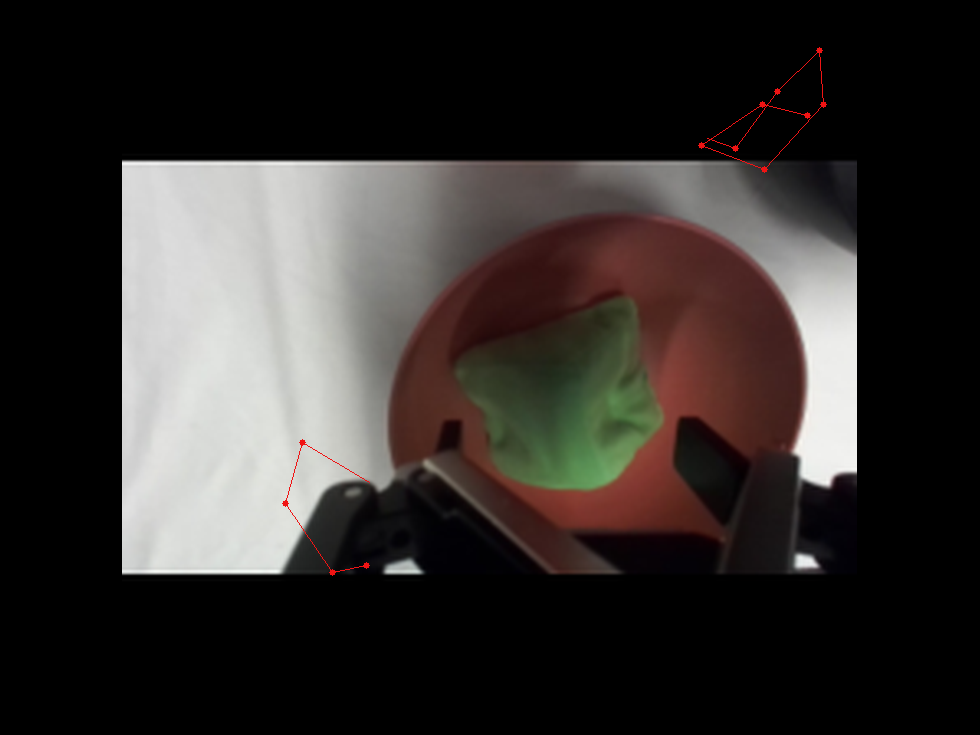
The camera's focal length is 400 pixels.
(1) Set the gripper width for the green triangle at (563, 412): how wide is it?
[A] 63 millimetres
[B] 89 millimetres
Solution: [B]
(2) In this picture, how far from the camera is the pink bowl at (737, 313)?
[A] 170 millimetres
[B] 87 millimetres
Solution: [A]
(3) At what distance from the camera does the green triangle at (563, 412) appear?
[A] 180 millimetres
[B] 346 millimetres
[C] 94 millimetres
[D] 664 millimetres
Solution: [A]
